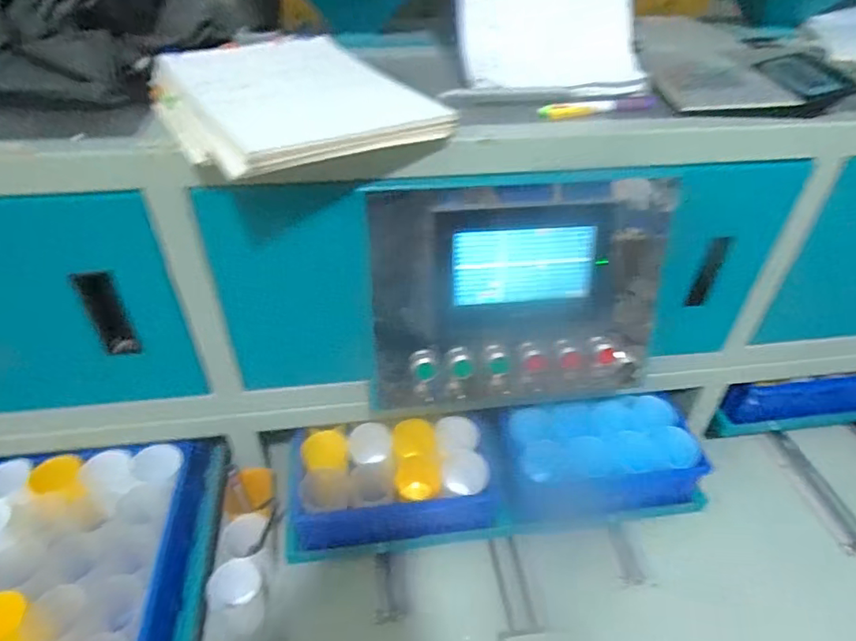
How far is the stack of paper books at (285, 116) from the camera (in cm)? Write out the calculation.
Endpoints: (179, 147), (453, 109)
Actual size ≈ 31.3 cm
Apparent size = √((453 - 179)² + (147 - 109)²) = 277 px
Focal length ≈ 540 px
Depth = focal length · actual size / apparent size = 540 · 31.3 / 277 = 61.0 cm
